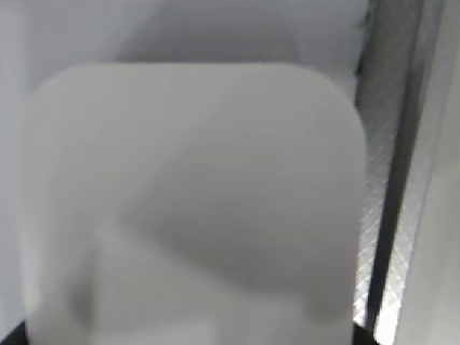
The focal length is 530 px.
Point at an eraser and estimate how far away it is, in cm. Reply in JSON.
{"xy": [191, 215], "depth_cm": 8.5}
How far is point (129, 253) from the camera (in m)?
0.087
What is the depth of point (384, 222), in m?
0.122
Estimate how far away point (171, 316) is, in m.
0.091
